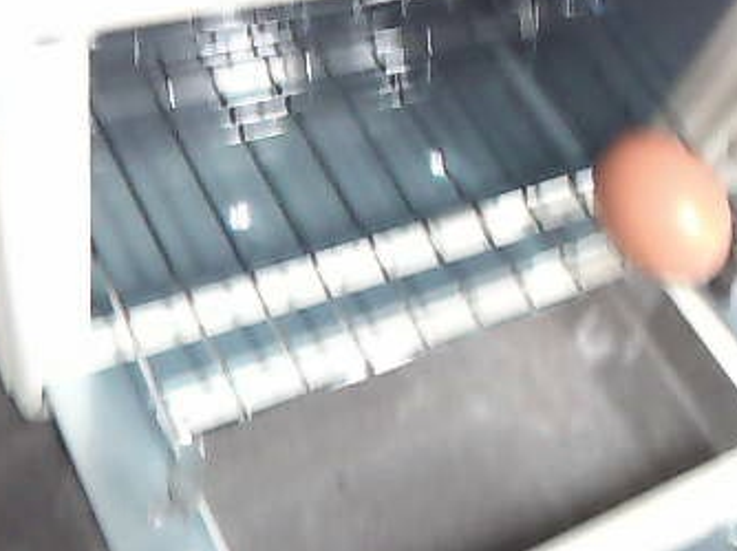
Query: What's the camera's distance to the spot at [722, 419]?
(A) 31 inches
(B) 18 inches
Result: (B)
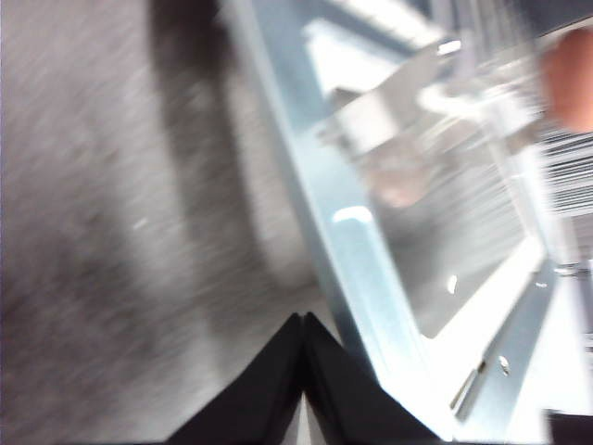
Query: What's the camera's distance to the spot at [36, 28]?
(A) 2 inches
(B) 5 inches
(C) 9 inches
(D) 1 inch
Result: (B)
